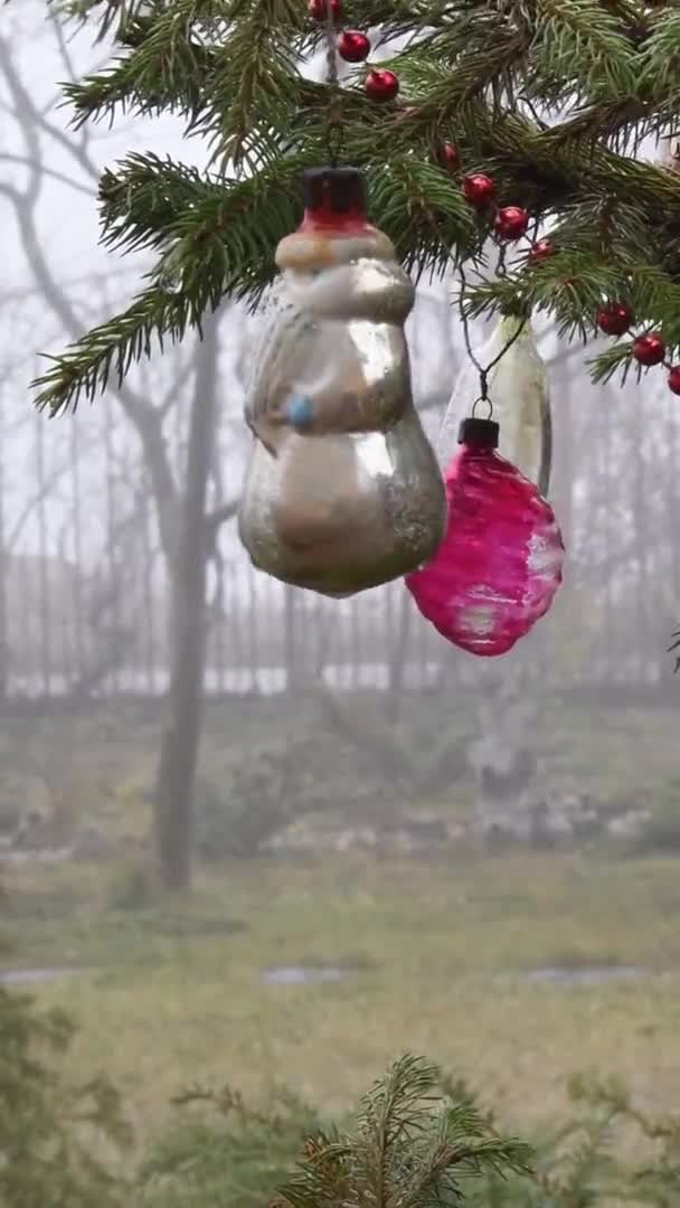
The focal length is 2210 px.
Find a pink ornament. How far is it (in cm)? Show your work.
Position in the image: (490, 553)
Edges: (485, 653), (496, 424)
Span in the image = sqrt((496 - 485)**2 + (653 - 424)**2) = 229 px
Real span ~ 6.2 cm
Depth = focal length * real span / span in the image = 2210 * 6.2 / 229 = 59.8 cm
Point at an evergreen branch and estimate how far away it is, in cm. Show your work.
Position in the image: (199, 274)
Edges: (47, 407), (305, 166)
Span in the image = sqrt((305 - 47)**2 + (407 - 166)**2) = 353 px
Real span ~ 8.9 cm
Depth = focal length * real span / span in the image = 2210 * 8.9 / 353 = 55.7 cm
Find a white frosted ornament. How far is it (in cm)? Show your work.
Position in the image: (340, 411)
Edges: (336, 168), (340, 592)
Span in the image = sqrt((340 - 336)**2 + (592 - 168)**2) = 424 px
Real span ~ 9.8 cm
Depth = focal length * real span / span in the image = 2210 * 9.8 / 424 = 51.1 cm
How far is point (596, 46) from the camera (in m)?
0.551
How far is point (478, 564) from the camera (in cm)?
59.0
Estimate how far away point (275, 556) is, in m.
0.517
